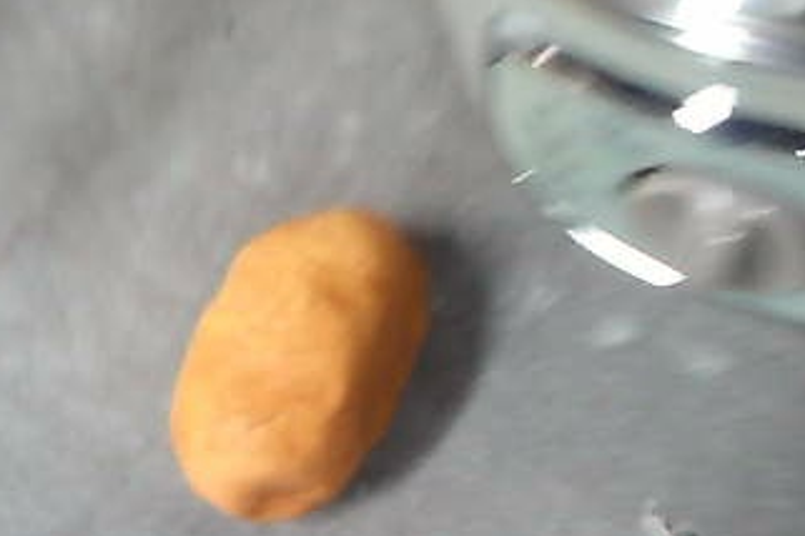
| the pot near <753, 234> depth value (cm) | 21.4 |
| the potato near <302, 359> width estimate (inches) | 2.3 |
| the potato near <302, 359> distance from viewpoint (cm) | 28.8 |
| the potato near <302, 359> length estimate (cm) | 8.9 |
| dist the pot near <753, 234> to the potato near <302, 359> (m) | 0.114 |
